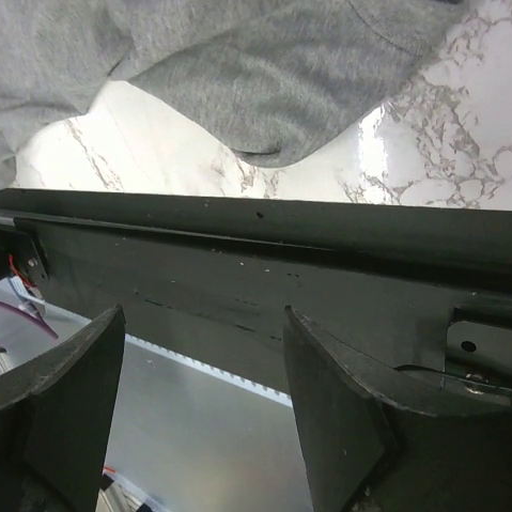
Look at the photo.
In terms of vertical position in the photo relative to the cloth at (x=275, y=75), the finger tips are further down.
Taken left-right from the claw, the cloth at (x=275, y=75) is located 34 millimetres right.
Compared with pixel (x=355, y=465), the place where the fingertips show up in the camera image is higher.
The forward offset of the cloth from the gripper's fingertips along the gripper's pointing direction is 107 millimetres.
